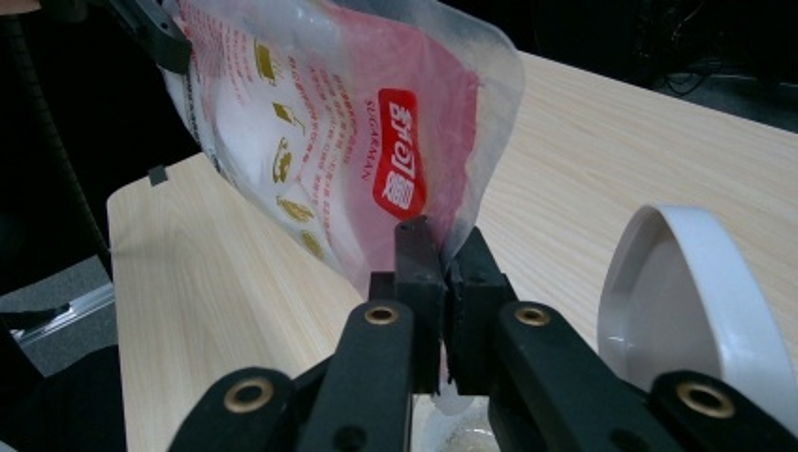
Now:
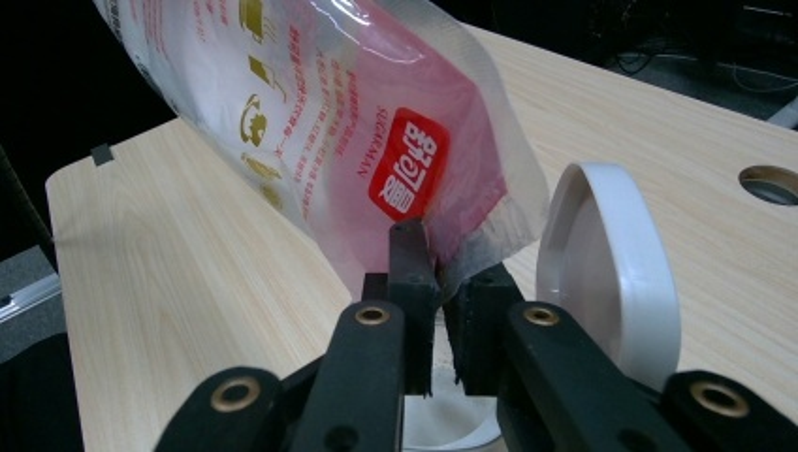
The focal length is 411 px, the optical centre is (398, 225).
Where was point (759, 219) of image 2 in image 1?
out of view
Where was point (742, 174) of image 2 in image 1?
out of view
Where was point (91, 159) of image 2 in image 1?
[147, 179]
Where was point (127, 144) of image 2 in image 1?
[181, 164]
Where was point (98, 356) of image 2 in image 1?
[145, 372]
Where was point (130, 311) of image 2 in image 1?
[177, 328]
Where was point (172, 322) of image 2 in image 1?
[215, 342]
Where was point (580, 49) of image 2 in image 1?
[627, 70]
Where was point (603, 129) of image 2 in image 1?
[658, 155]
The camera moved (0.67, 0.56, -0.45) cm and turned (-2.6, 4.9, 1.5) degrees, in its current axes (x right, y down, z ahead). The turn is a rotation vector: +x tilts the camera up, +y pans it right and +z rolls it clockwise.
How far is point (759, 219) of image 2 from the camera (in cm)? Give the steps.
In image 1: out of view, so can't triangulate
Estimated depth ≈ 31.0 cm
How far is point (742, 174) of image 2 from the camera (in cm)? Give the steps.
In image 1: out of view, so can't triangulate
Estimated depth ≈ 34.7 cm
